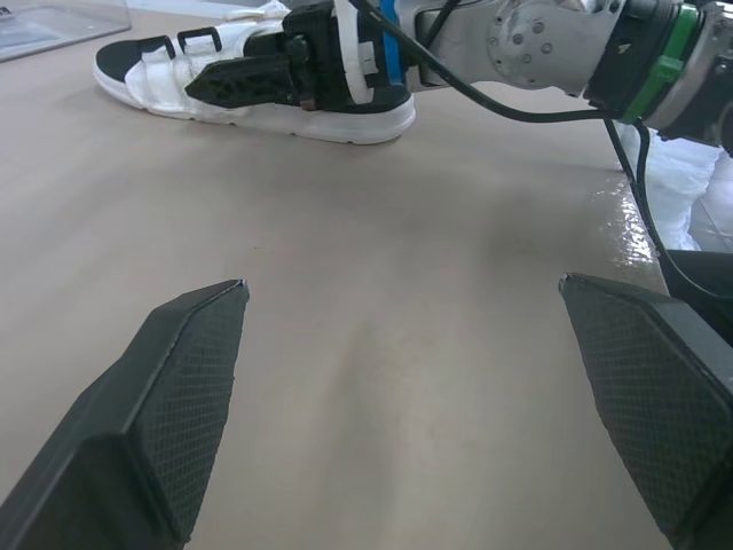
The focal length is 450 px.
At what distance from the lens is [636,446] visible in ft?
0.240

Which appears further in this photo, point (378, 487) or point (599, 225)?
point (599, 225)

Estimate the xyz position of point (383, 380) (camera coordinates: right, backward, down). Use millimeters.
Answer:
(6, -169, 39)

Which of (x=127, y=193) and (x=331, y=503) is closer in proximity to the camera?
(x=331, y=503)

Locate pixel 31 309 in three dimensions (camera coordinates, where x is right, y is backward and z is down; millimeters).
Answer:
(-138, -182, 14)

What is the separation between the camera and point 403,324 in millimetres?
191

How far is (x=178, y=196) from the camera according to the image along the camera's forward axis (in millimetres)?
249

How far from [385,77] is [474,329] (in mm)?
148

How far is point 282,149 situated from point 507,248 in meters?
0.161

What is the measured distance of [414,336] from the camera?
18.6 cm

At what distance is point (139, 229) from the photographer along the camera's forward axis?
0.225 metres

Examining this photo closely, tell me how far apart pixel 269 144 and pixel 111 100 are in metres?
0.143

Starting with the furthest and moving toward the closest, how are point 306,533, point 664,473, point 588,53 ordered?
point 588,53 > point 306,533 > point 664,473

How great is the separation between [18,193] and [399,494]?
0.253 metres

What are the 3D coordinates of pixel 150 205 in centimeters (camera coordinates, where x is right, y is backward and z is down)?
(-11.7, -24.2, -3.8)

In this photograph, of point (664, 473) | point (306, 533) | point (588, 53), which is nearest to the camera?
point (664, 473)

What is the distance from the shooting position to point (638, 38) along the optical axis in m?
0.206

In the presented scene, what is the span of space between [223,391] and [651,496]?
7.4 cm

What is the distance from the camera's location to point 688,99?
0.212 meters

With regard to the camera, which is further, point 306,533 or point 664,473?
point 306,533

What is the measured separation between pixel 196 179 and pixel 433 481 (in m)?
0.211

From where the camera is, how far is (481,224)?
250 mm

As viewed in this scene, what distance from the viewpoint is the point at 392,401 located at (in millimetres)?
163
